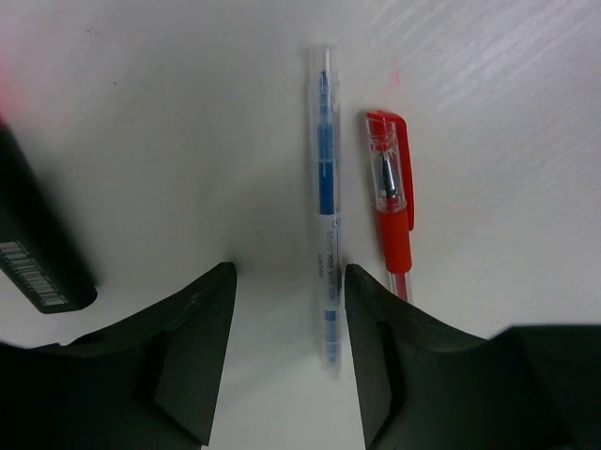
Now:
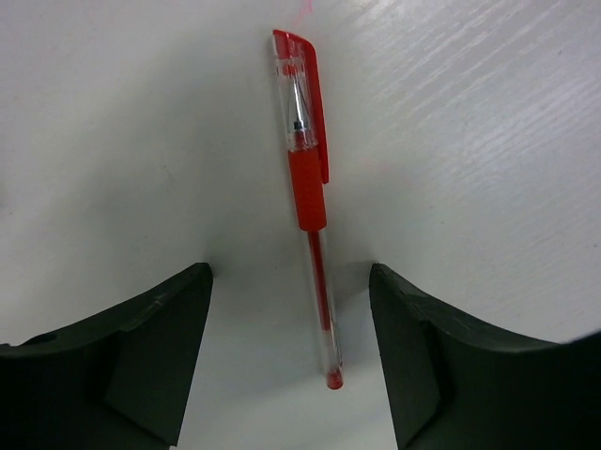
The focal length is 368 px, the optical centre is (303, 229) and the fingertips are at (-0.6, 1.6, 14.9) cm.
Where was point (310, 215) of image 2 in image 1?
[398, 262]
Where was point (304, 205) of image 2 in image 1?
[393, 255]
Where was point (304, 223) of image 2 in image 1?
[392, 267]
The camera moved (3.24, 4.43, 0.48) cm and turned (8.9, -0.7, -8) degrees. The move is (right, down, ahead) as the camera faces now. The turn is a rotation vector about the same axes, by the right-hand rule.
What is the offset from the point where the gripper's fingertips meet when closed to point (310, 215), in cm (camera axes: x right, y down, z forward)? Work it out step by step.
Match in image 1: (398, 262)
Lens distortion: small
With the camera's turn undone = (398, 262) rotated by (-8.9, 0.7, 8) degrees = (396, 335)
Shift in y = 335 - 215 = 120 px
Pixels from centre = 335 - 229 = 106 px
Depth = (focal length * move down - pixels from centre * move ahead) / shift = (368 * 4.43 - 106 * 0.48) / 120 = (1630.24 - 50.88) / 120 = 1579.36 / 120 = 13.2 cm
Right of the camera = (x - centre x) * depth / focal length = (310 - 303) * 13.2 / 368 = 0.3 cm
Down from the camera = (y - centre y) * depth / focal length = (215 - 229) * 13.2 / 368 = -0.5 cm
Offset = (right, down, depth) - fingertips = (0.3, -0.5, 13.2) - (-0.6, 1.6, 14.9) = (0.9, -2.1, -1.7) cm
Is that point where the fingertips would close? no
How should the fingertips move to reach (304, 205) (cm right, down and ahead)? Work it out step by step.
Match in image 1: (393, 255)
Lens distortion: small
With the camera's turn undone = (393, 255) rotated by (-8.9, 0.7, 8) degrees = (392, 327)
Shift in y = 327 - 205 = 122 px
Pixels from centre = 327 - 229 = 98 px
Depth = (focal length * move down - pixels from centre * move ahead) / shift = (368 * 4.43 - 98 * 0.48) / 122 = (1630.24 - 47.04) / 122 = 1583.2 / 122 = 13.0 cm
Right of the camera = (x - centre x) * depth / focal length = (304 - 303) * 13.0 / 368 = 0.0 cm
Down from the camera = (y - centre y) * depth / focal length = (205 - 229) * 13.0 / 368 = -0.8 cm
Offset = (right, down, depth) - fingertips = (0.0, -0.8, 13.0) - (-0.6, 1.6, 14.9) = (0.6, -2.4, -1.9) cm
Is that point where the fingertips would close? no
